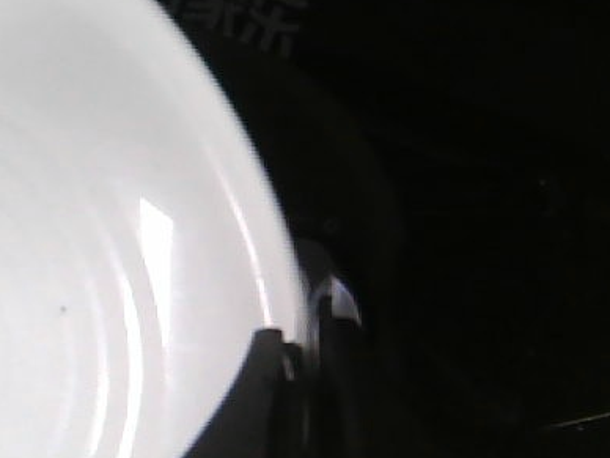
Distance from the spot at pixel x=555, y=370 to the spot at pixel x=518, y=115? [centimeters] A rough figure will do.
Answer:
Somewhere around 6 centimeters.
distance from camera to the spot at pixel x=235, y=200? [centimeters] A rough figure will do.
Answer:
Close to 12 centimeters.
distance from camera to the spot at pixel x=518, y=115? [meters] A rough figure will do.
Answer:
The camera is 0.17 meters from the spot at pixel x=518, y=115.
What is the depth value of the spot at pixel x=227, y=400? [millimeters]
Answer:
The spot at pixel x=227, y=400 sits about 93 millimeters away.
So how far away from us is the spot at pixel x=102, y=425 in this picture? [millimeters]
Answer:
It's 138 millimeters away.
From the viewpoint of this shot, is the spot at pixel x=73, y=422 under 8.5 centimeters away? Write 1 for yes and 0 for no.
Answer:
0
